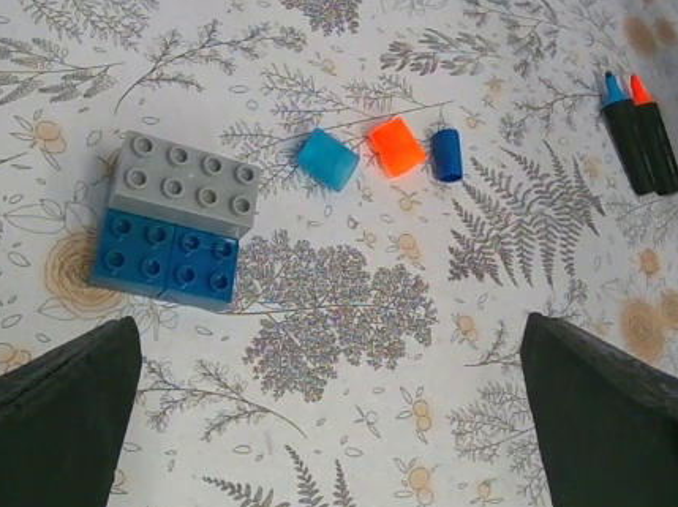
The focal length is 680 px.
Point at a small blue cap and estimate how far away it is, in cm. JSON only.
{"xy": [446, 144], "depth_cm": 42.4}
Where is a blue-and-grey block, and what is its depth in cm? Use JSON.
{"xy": [190, 188], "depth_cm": 30.6}
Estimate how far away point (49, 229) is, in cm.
31.1
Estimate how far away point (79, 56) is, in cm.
34.2
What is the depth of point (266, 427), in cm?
33.0
